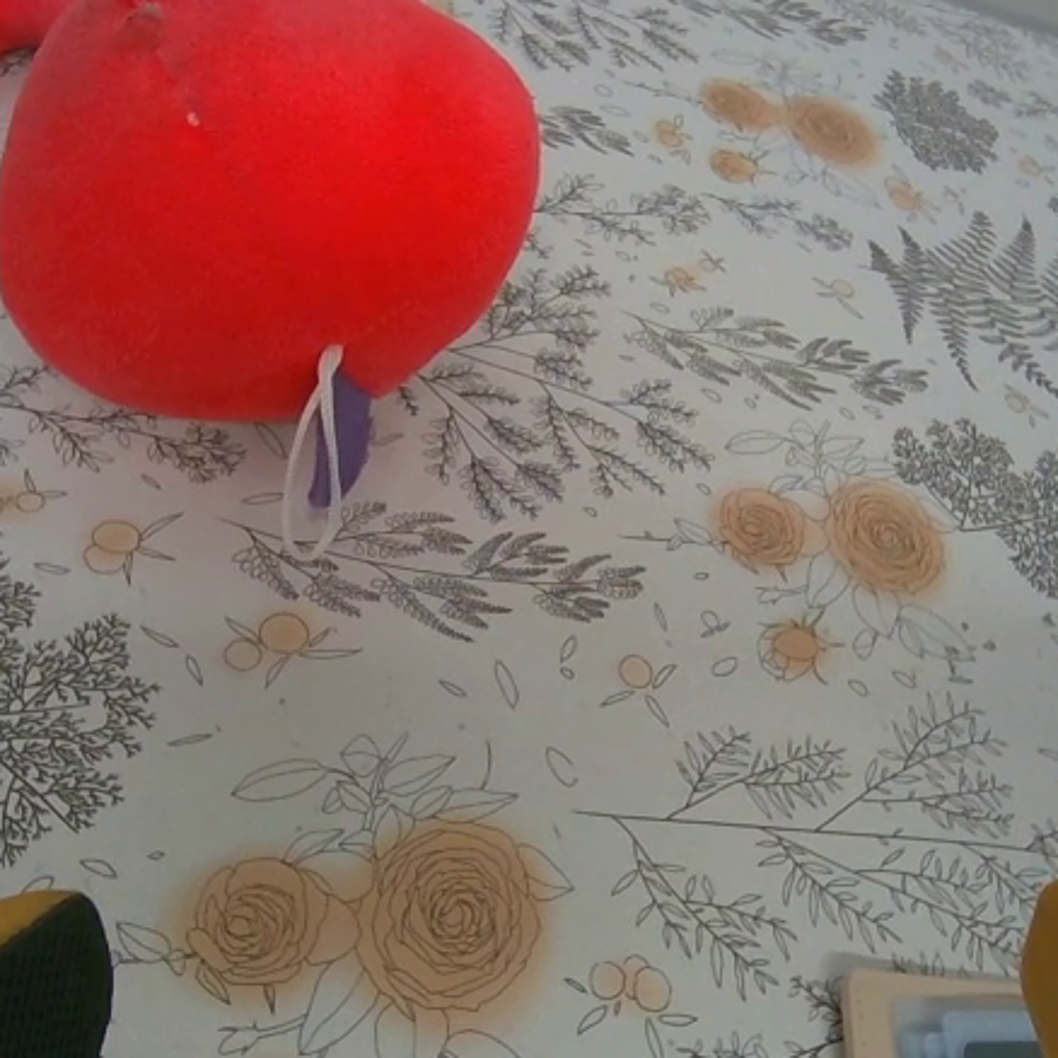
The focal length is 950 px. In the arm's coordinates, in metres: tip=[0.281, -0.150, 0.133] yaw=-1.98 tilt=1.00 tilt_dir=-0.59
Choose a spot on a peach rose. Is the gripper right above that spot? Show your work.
Peach rose: at (448, 911)
Going straight down, the gripper lands at: (408, 1041)
Offset right in the picture ≈ 0.007 m
Offset up in the picture ≈ 0.027 m
Picture right, in the arm's axes = (cos(yaw), sin(yaw)) = (cos(-1.98), sin(-1.98)) = (-0.398, -0.917)
Picture up, in the arm's axes = (-sin(yaw), cos(yaw)) = (0.917, -0.398)
Move = offset right · picture right + offset up · picture up = 0.007 · (-0.398, -0.917) + 0.027 · (0.917, -0.398) = (0.022, -0.017) m
Goal = tip + move = (0.281, -0.150) + (0.022, -0.017) = (0.303, -0.167) m
Distance to move = √(0.022² + (-0.017)²) = 0.028 m
Lined up (within 0.02 m)? 0.028 ≥ 0.02, so no
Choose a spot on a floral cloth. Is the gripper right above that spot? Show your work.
Floral cloth: at (750, 629)
Going straight down, the gripper lands at: (408, 1041)
Offset right in the picture ≈ 0.088 m
Offset up in the picture ≈ 0.106 m
Picture right, in the arm's axes = (cos(yaw), sin(yaw)) = (cos(-1.98), sin(-1.98)) = (-0.398, -0.917)
Picture up, in the arm's axes = (-sin(yaw), cos(yaw)) = (0.917, -0.398)
Move = offset right · picture right + offset up · picture up = 0.088 · (-0.398, -0.917) + 0.106 · (0.917, -0.398) = (0.062, -0.123) m
Goal = tip + move = (0.281, -0.150) + (0.062, -0.123) = (0.343, -0.273) m
Distance to move = √(0.062² + (-0.123)²) = 0.138 m
Lined up (within 0.02 m)? 0.138 ≥ 0.02, so no
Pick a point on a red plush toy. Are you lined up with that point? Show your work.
Red plush toy: at (250, 192)
Going straight down, the gripper lands at: (408, 1041)
Offset right in the picture ≈ -0.050 m
Offset up in the picture ≈ 0.138 m
Picture right, in the arm's axes = (cos(yaw), sin(yaw)) = (cos(-1.98), sin(-1.98)) = (-0.398, -0.917)
Picture up, in the arm's axes = (-sin(yaw), cos(yaw)) = (0.917, -0.398)
Move = offset right · picture right + offset up · picture up = -0.050 · (-0.398, -0.917) + 0.138 · (0.917, -0.398) = (0.146, -0.009) m
Goal = tip + move = (0.281, -0.150) + (0.146, -0.009) = (0.427, -0.159) m
Distance to move = √(0.146² + (-0.009)²) = 0.146 m
Lined up (within 0.02 m)? 0.146 ≥ 0.02, so no
